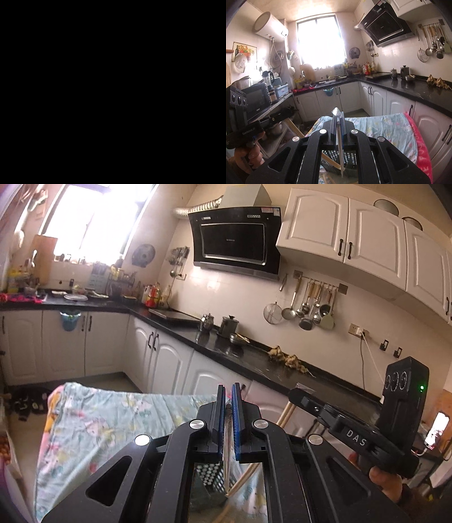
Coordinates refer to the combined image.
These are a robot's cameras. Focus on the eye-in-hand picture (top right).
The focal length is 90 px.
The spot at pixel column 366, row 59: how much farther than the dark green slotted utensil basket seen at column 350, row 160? about 1.76 meters
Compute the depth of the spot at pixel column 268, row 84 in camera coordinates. about 0.86 meters
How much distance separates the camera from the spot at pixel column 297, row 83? about 1.89 meters
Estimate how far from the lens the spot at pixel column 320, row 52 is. about 1.97 meters
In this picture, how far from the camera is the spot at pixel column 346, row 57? about 2.00 meters
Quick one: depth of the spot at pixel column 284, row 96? about 1.24 meters
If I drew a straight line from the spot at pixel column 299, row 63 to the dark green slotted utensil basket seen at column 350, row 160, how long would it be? about 2.13 meters
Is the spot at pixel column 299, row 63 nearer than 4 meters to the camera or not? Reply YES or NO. YES
